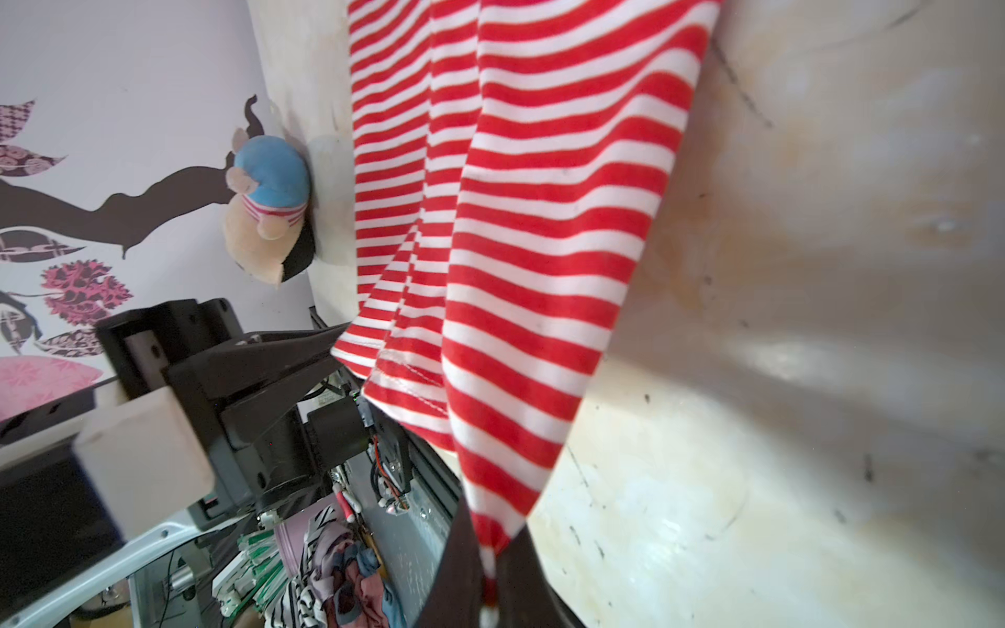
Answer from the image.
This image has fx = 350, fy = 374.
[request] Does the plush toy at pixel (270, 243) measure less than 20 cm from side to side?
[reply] yes
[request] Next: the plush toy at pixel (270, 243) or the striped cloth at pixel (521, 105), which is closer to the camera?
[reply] the striped cloth
